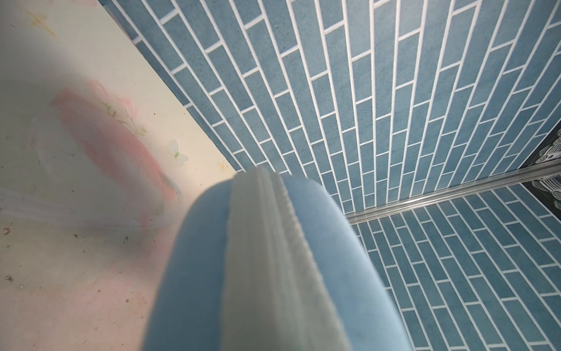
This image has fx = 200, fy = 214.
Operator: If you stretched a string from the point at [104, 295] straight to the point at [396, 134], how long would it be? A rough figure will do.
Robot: Roughly 62cm.
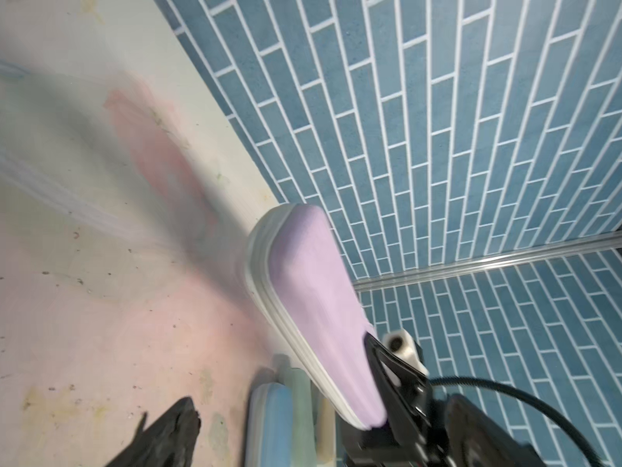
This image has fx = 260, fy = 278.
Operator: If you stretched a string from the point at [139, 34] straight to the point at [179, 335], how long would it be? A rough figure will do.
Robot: Roughly 32cm.
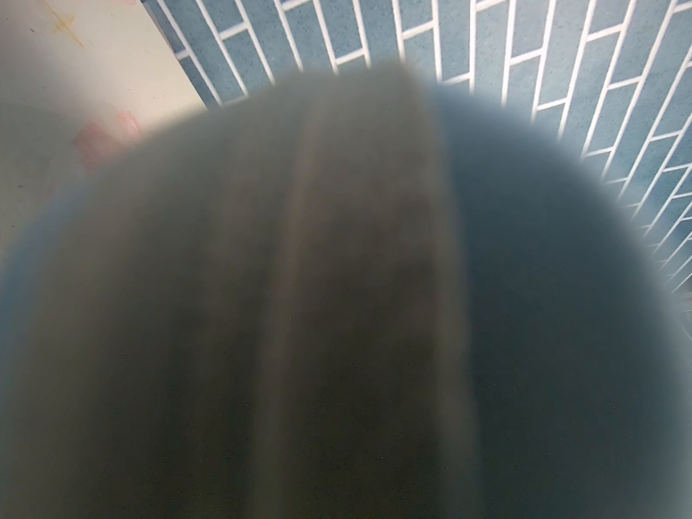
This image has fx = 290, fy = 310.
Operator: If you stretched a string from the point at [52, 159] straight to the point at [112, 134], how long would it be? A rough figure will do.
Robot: Roughly 6cm.
